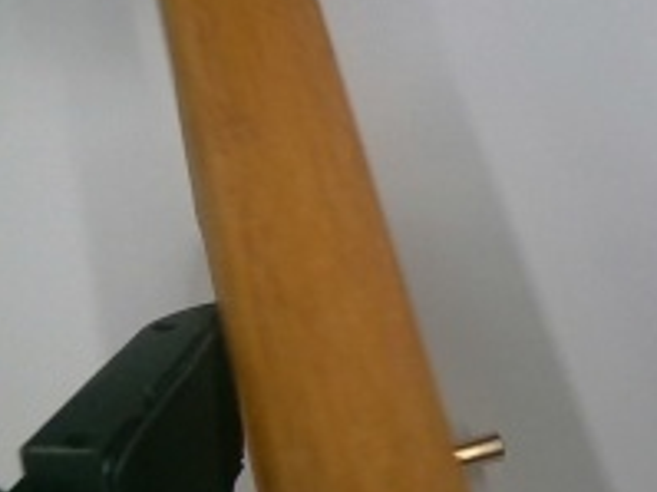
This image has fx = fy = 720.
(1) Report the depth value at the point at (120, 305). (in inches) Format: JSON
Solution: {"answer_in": 8.5}
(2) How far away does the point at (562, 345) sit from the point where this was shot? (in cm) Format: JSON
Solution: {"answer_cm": 19.7}
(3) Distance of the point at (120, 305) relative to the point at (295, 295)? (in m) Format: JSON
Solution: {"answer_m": 0.141}
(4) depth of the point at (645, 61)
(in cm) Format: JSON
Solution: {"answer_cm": 23.0}
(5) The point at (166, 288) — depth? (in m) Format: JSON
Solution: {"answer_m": 0.216}
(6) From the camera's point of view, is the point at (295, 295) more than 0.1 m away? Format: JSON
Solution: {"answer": false}
